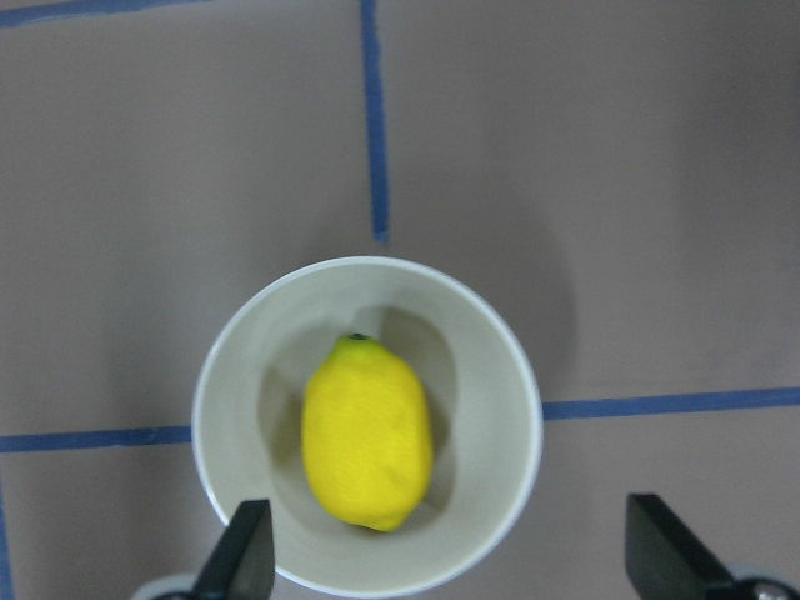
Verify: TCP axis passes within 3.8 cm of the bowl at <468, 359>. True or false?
true

